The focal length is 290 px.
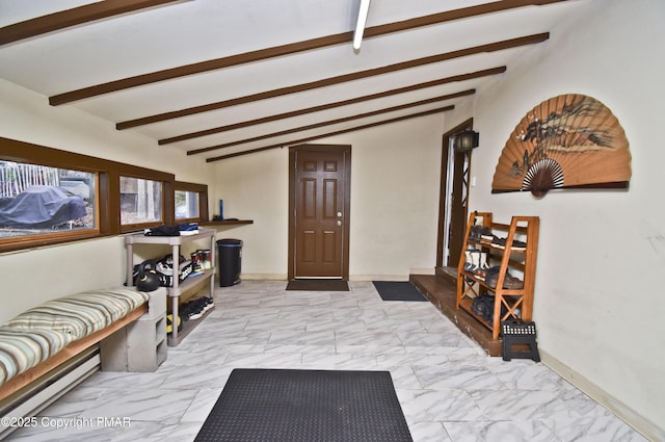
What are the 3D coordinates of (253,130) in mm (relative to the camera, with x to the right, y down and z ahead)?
(-937, -1066, 3445)

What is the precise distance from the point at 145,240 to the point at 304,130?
7.59 ft

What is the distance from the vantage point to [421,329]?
2.98m

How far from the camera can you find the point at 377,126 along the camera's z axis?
15.1 feet

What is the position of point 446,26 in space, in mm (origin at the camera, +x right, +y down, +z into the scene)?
(766, -1309, 1969)

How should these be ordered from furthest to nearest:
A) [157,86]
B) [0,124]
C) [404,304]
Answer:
1. [404,304]
2. [157,86]
3. [0,124]

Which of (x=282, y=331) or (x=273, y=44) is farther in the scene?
(x=282, y=331)

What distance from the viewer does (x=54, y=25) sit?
126 cm

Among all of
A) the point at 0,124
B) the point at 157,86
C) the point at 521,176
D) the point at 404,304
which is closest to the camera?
the point at 0,124

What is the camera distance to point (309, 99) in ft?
9.19

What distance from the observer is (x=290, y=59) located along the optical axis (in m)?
2.00

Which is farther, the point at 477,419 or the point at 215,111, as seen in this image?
the point at 215,111

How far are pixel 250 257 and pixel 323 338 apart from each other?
2.46m

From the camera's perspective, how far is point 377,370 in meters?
2.23

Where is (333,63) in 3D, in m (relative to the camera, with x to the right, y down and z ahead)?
(0.00, -1.17, 2.17)

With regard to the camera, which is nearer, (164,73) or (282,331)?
(164,73)

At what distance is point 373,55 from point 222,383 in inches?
102

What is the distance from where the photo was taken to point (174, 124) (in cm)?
271

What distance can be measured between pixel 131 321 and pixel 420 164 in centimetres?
415

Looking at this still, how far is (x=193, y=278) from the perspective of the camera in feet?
9.80

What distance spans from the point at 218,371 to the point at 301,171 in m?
3.18

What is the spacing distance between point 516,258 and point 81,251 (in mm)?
3646

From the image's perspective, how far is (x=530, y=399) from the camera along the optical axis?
191 cm
